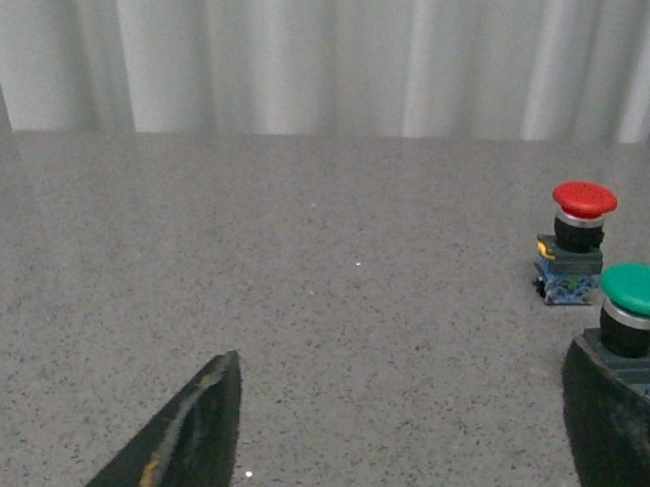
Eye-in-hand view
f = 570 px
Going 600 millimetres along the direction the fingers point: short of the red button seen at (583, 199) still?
no

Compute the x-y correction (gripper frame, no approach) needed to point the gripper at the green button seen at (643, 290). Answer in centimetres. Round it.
It's 13 centimetres to the right and 8 centimetres down.

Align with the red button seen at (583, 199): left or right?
right

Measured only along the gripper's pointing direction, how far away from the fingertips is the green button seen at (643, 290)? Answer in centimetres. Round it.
14 centimetres along the approach axis.

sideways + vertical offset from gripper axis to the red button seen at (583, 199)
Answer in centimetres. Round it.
To center the red button seen at (583, 199) on the tool axis, the gripper moves 14 centimetres to the right and 8 centimetres down.

